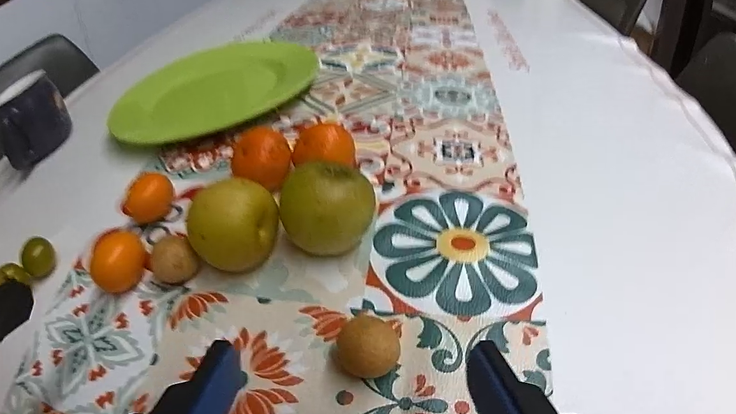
1. How far is the big yellow-green fruit seen at x=328, y=200 from the small brown fruit seen at x=367, y=350 in m? Digits only.
0.072
2. Which of these two is further from the camera: the big yellow-green fruit seen at x=328, y=200, the mug seen at x=34, y=122?
mug
3. Is the small brown fruit seen at x=367, y=350 nearer the camera than the green plate seen at x=211, y=91, or is it the reverse?
small brown fruit
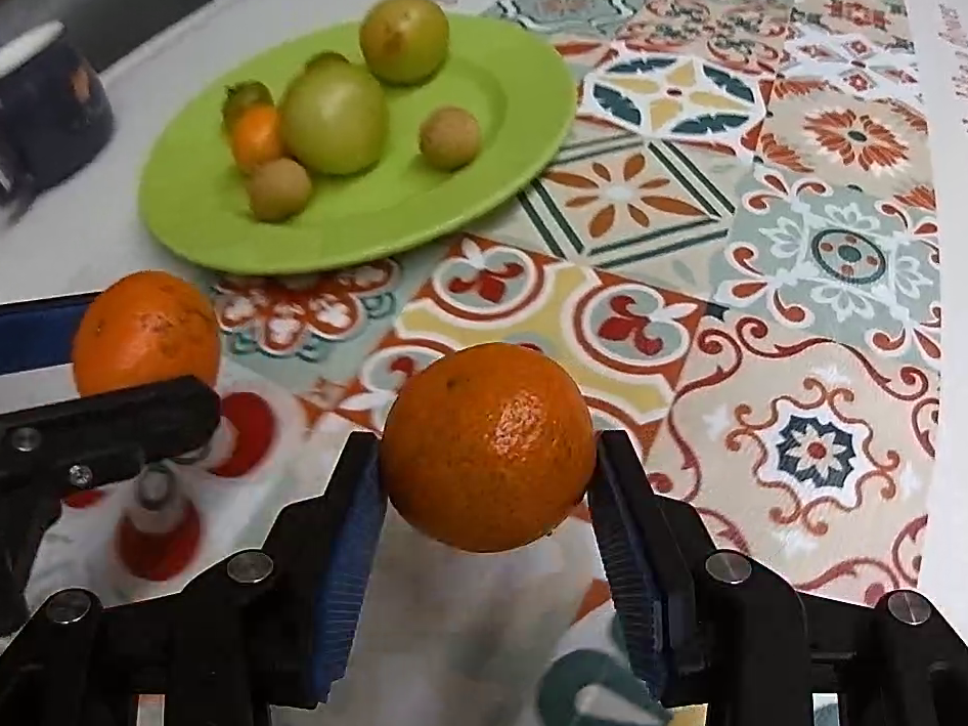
4. How far is the green plate seen at x=503, y=74 from the small orange fruit seen at x=486, y=439 in m? Digits only.
0.250
5. Which of these two is further from the camera: the green plate seen at x=503, y=74, the small orange fruit seen at x=486, y=439?
green plate
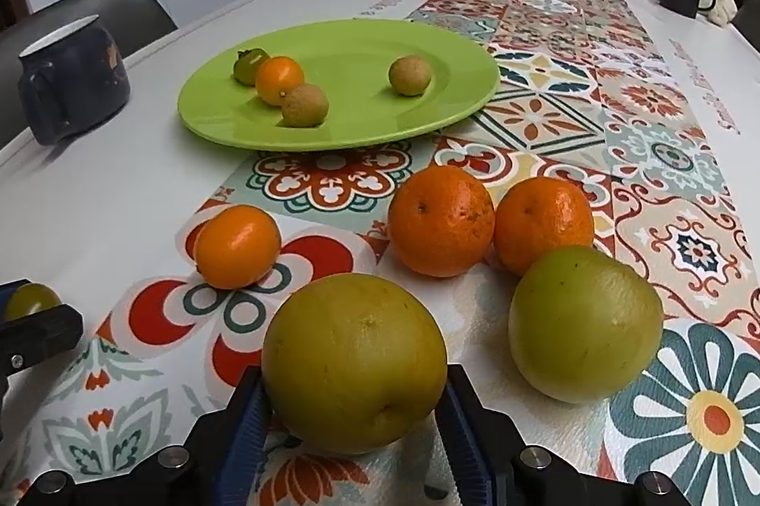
6. How far is the small orange fruit seen at x=236, y=249 from the small brown fruit seen at x=306, y=104 in m? Digits only.
0.113
7. Which of these two is further from the camera: the dark blue mug seen at x=73, y=82, the small orange fruit seen at x=236, y=249?
dark blue mug
